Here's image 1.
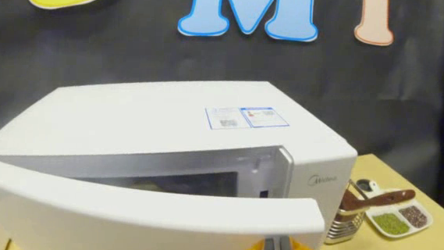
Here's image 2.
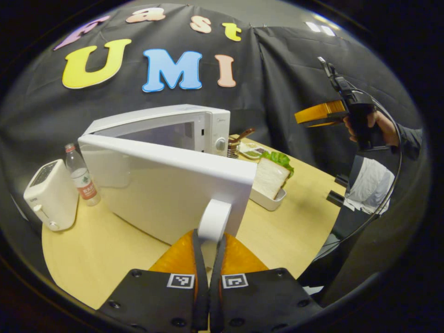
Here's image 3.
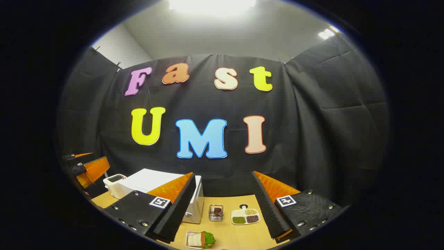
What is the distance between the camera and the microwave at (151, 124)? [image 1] approximately 0.263 meters
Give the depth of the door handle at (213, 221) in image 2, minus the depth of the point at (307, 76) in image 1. -0.517 meters
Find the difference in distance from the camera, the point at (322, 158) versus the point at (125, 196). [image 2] approximately 0.810 meters
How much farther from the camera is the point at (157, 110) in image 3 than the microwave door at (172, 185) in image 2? 0.553 meters
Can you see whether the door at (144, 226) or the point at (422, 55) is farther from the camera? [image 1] the point at (422, 55)
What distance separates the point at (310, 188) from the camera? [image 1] approximately 0.229 meters
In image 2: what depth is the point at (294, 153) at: approximately 1.102 meters
